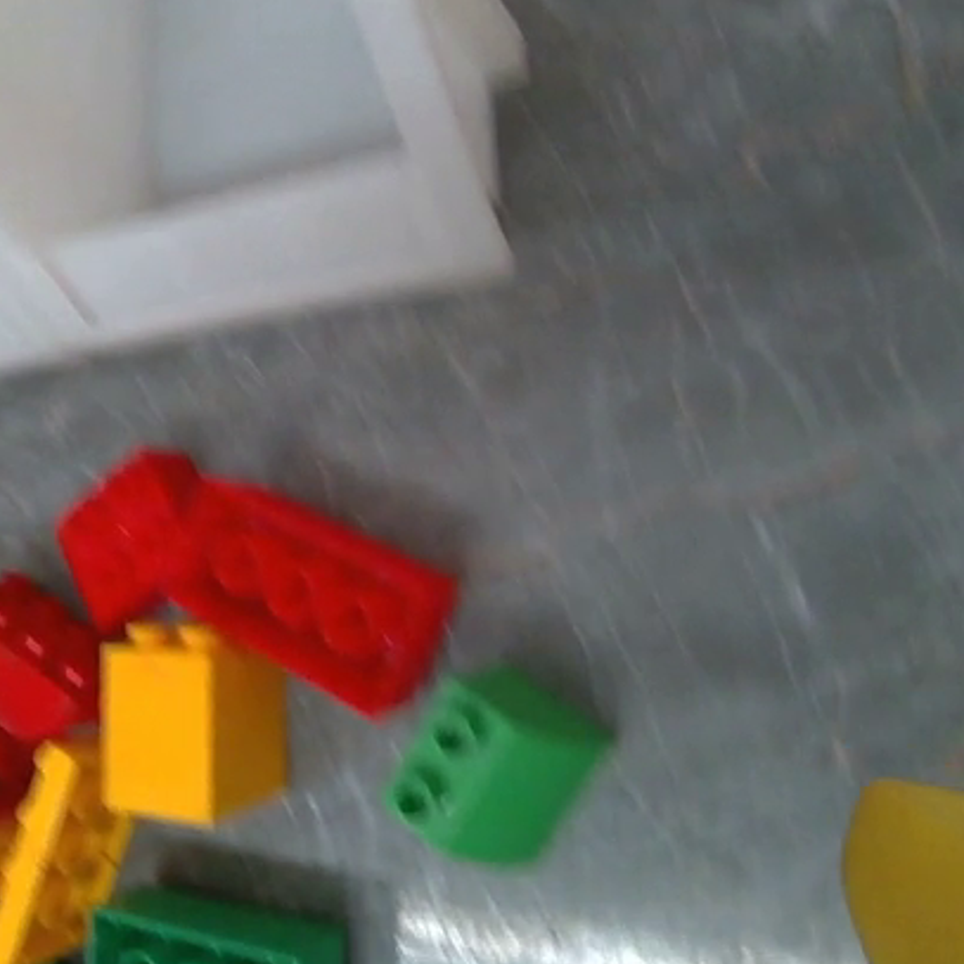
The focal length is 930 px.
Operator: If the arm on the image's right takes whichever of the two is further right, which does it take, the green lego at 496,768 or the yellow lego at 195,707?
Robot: the green lego
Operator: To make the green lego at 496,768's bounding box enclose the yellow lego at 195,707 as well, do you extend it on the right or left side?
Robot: left
